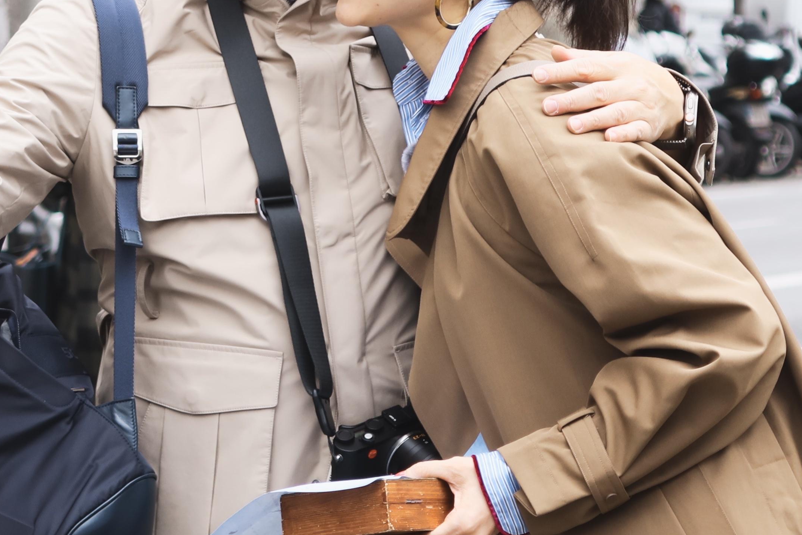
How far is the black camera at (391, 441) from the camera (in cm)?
266.4
